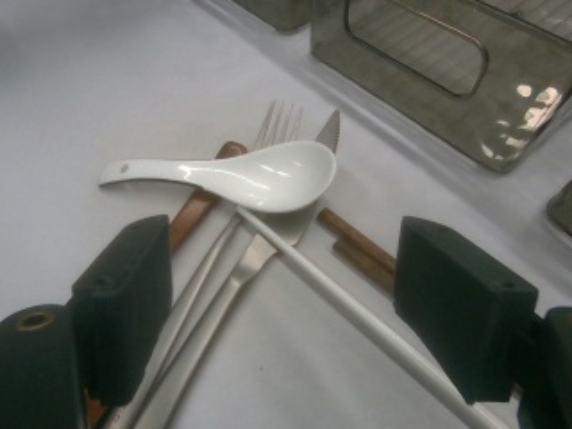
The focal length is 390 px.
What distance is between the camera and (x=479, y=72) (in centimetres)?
18.6

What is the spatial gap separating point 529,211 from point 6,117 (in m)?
0.32

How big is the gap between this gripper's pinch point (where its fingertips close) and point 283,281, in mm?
78

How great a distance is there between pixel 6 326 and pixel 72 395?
2.3 cm

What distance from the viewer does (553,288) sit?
18.5 centimetres

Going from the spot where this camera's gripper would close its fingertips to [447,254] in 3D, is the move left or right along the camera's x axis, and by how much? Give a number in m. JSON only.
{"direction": "right", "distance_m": 0.035}

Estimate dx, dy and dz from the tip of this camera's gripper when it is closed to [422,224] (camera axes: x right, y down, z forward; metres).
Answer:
(0.035, -0.004, -0.016)

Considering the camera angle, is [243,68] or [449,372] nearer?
[449,372]

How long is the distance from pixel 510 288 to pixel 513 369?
15 mm

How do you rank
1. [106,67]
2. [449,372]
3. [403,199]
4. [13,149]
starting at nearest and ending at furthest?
[449,372] → [403,199] → [13,149] → [106,67]

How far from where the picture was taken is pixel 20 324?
6.0 centimetres

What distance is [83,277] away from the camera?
2.70 inches

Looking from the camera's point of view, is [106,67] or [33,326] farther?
[106,67]

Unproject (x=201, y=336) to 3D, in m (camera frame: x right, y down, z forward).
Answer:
(-0.038, 0.054, 0.168)

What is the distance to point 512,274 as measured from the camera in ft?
0.25

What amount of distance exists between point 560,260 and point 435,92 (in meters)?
0.10

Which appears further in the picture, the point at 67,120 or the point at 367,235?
the point at 67,120

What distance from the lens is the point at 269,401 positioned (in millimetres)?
160

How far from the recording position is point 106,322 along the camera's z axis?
6.4cm

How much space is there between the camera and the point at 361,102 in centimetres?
24.9

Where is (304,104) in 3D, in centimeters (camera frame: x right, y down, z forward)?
(1.1, -7.0, 24.9)

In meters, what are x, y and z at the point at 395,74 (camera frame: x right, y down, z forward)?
(0.061, -0.078, 0.224)

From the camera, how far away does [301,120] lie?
9.52 inches

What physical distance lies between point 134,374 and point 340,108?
211mm

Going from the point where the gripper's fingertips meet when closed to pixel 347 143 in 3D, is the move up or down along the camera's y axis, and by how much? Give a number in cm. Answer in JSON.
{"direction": "up", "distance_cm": 4.8}

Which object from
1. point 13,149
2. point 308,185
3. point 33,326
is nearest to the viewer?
point 33,326

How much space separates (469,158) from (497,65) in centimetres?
5.8
